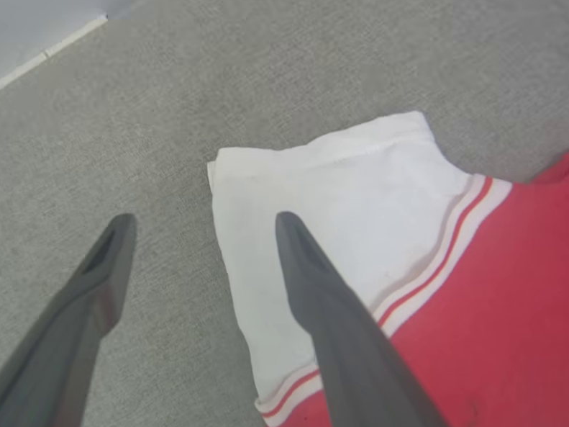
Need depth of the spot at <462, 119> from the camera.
Its depth is about 21.6 centimeters.
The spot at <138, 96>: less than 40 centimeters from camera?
Yes
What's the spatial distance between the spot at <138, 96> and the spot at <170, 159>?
My estimate is 4.6 centimeters.
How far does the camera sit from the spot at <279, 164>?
Roughly 20.2 centimeters.
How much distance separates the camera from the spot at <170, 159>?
It's about 19.6 centimeters away.
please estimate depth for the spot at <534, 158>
That's 21.8 centimeters.
